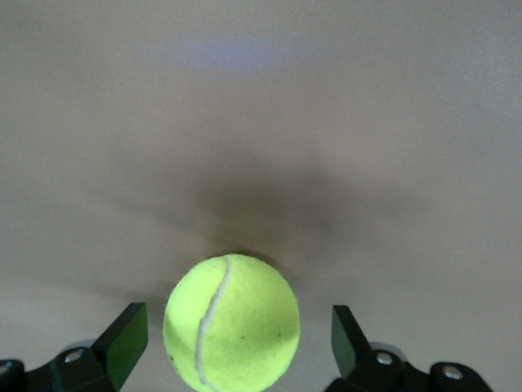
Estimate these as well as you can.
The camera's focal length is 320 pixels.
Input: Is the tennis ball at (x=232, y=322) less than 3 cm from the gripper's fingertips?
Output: Yep
